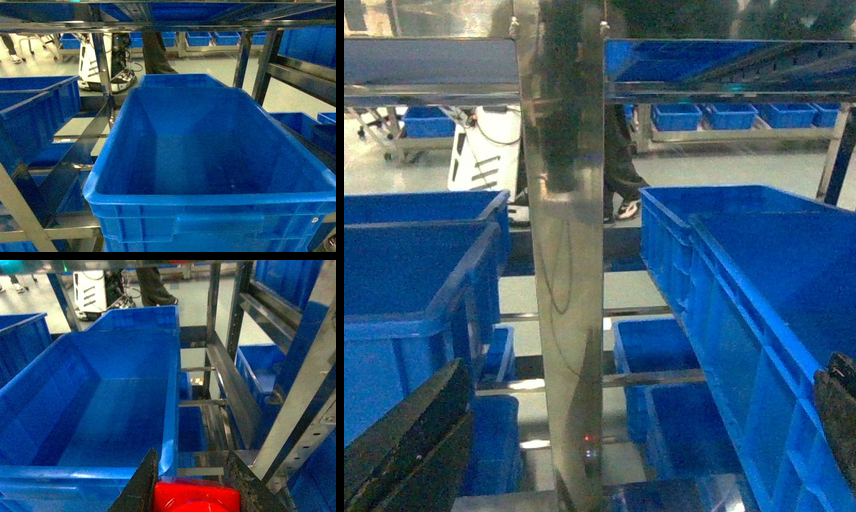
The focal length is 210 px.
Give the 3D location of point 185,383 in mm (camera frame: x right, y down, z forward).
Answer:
(67, -41, 1088)

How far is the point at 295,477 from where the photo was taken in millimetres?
602

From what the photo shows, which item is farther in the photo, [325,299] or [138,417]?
[138,417]

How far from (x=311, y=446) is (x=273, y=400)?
0.18 m

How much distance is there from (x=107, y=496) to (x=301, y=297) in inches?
23.83

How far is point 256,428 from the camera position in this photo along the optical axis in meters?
0.44

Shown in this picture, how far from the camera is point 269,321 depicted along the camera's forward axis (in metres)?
0.56

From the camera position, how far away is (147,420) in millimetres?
530

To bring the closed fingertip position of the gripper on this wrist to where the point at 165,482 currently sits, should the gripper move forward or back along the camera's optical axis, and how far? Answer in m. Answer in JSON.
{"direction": "back", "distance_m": 0.026}

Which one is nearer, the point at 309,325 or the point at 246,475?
the point at 246,475

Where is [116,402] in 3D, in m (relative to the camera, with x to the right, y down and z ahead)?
(-0.155, 0.032, 0.587)

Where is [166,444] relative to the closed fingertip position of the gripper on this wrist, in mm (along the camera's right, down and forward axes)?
(-16, 44, 162)

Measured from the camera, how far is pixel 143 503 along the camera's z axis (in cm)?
6.5

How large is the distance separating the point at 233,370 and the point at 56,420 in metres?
0.53

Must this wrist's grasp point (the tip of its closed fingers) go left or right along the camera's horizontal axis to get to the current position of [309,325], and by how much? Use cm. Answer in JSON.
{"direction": "right", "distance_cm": 13.8}

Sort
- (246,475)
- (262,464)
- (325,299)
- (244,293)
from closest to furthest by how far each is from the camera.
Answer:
(246,475) → (325,299) → (262,464) → (244,293)

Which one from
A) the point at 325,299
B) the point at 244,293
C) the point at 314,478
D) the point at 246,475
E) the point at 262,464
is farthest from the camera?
the point at 244,293

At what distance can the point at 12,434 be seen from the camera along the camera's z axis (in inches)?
15.78

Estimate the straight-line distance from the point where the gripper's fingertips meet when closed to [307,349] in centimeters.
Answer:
20.2

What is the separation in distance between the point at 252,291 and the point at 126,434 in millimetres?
680

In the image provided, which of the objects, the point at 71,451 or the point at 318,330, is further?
the point at 71,451

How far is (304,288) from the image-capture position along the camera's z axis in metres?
0.51

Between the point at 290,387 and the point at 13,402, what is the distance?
0.48 m

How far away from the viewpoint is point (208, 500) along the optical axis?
0.236ft

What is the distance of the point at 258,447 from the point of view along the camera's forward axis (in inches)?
15.75

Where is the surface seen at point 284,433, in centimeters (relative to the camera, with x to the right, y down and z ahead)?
(18.7, 7.1, 34.9)

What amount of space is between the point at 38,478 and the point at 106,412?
330 millimetres
